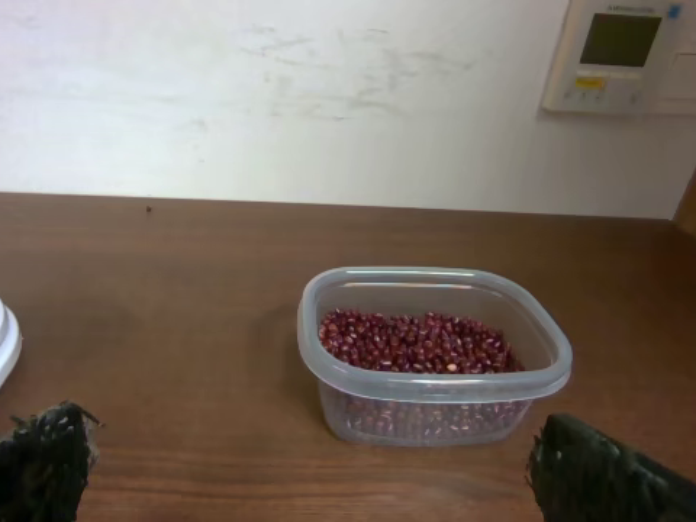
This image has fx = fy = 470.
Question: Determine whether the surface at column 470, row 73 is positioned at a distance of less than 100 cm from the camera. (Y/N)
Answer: Y

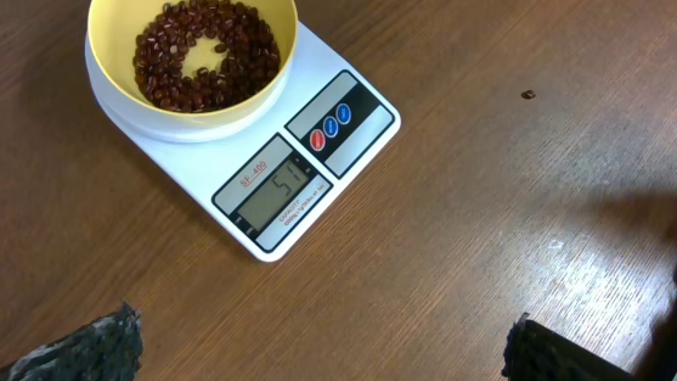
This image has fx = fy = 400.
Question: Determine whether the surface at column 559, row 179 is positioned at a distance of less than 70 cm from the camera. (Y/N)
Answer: Y

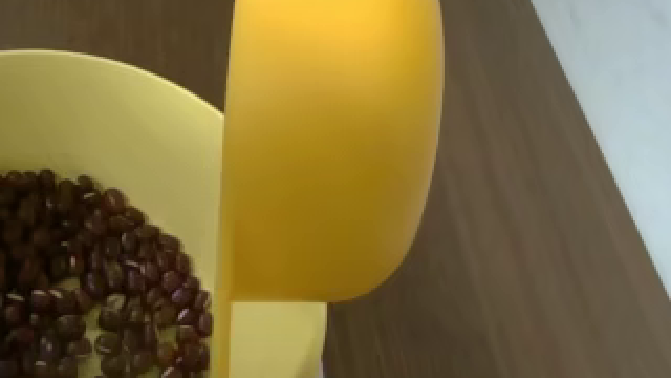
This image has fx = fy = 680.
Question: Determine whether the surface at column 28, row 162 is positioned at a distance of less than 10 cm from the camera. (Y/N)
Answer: N

